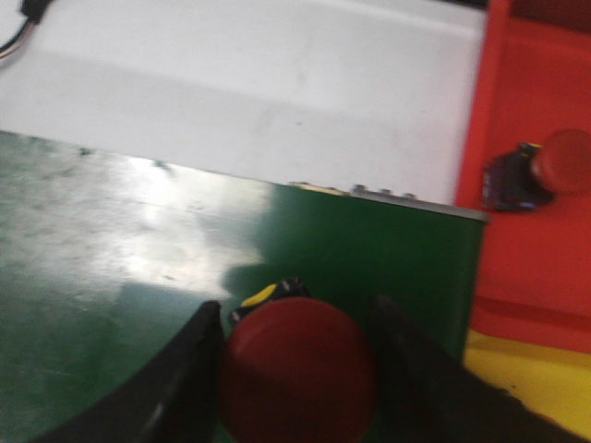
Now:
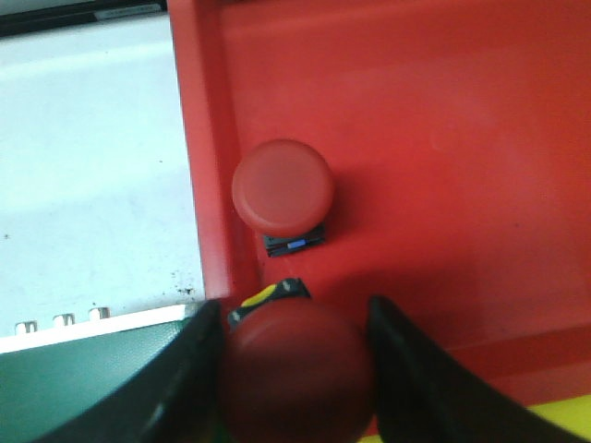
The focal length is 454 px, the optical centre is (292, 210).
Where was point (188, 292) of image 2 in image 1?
hidden
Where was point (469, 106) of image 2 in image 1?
out of view
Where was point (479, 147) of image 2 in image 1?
out of view
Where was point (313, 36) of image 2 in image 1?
[566, 66]
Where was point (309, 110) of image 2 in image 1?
[545, 119]
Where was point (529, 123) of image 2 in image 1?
out of view
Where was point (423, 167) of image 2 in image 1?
out of view
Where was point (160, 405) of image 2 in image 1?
on the gripper
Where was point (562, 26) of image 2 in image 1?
out of view
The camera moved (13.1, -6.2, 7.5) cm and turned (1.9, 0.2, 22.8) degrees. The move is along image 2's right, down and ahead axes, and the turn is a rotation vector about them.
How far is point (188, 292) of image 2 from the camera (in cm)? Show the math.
In image 1: hidden, so can't triangulate
Depth ≈ 23.2 cm
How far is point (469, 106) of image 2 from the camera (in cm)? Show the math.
In image 1: out of view, so can't triangulate
Depth ≈ 25.3 cm
